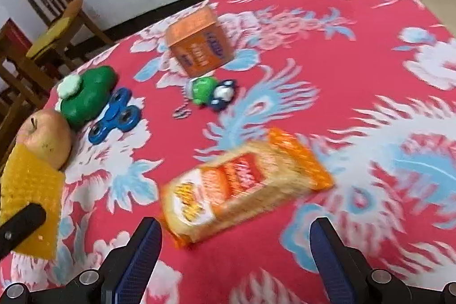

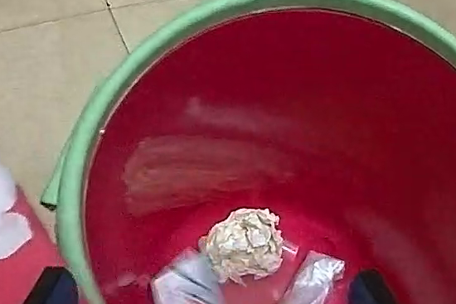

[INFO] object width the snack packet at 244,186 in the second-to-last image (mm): 42
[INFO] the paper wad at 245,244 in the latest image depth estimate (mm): 415
